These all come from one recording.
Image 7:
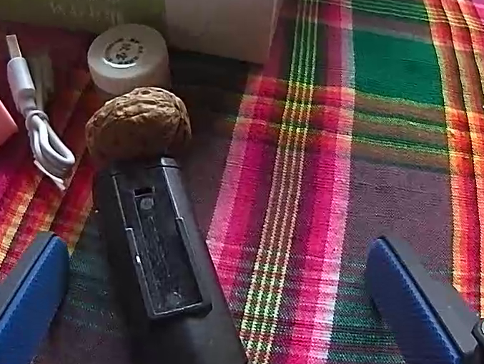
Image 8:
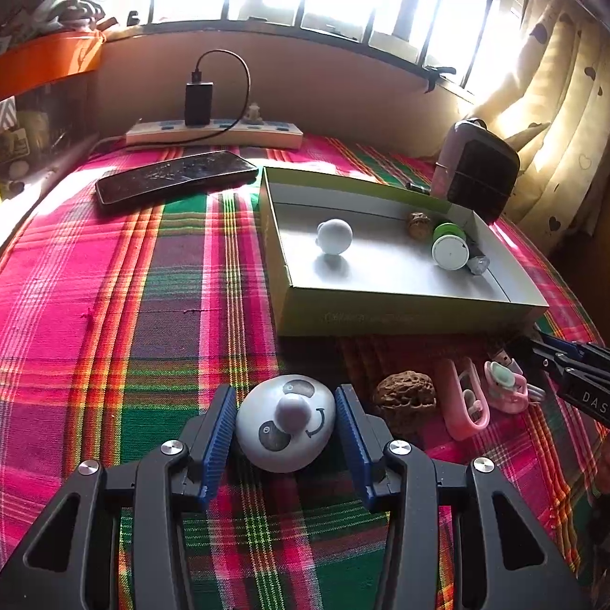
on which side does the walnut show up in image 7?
left
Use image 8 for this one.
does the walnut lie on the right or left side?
right
